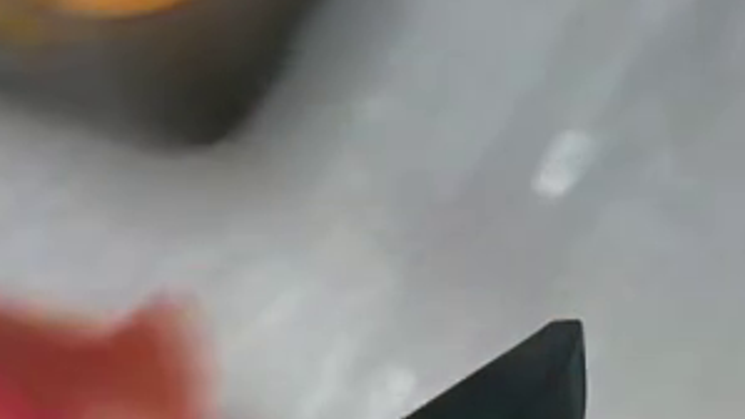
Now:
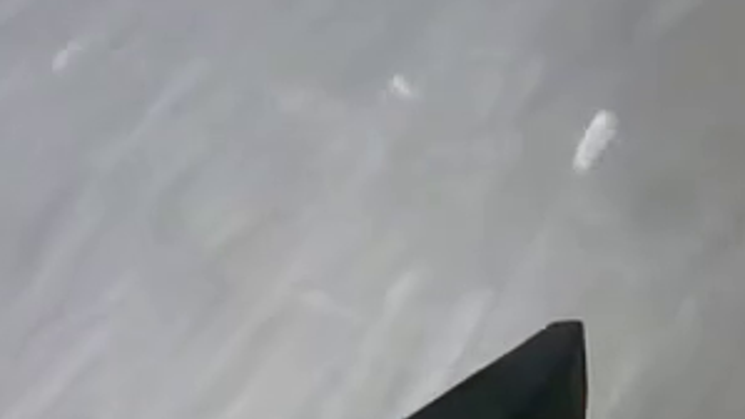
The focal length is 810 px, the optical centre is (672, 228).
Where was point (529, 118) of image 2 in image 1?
out of view
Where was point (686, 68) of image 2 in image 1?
out of view
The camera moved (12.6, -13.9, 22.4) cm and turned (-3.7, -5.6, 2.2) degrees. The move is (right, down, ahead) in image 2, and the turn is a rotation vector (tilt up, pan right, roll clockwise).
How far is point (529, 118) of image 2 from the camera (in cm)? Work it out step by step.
Same point in image 1: out of view, so can't triangulate
Estimated depth ≈ 17.5 cm
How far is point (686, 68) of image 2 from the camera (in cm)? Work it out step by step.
Same point in image 1: out of view, so can't triangulate
Estimated depth ≈ 18.6 cm
